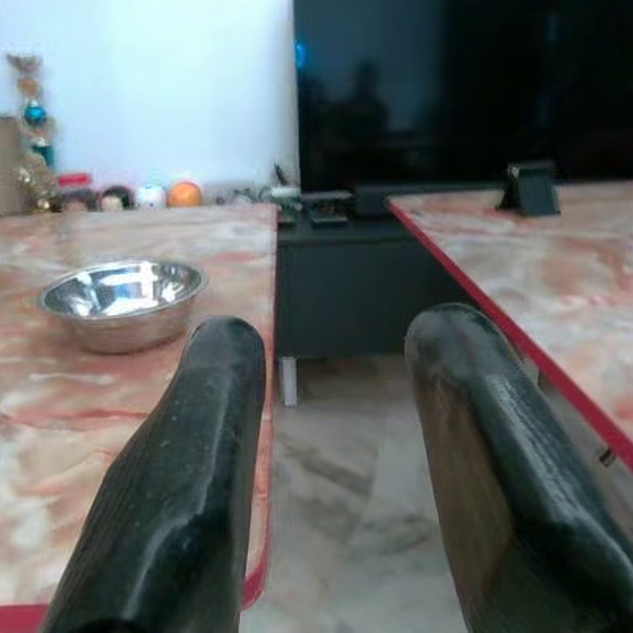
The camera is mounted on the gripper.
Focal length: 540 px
[INFO] the bowl span across: 127 mm
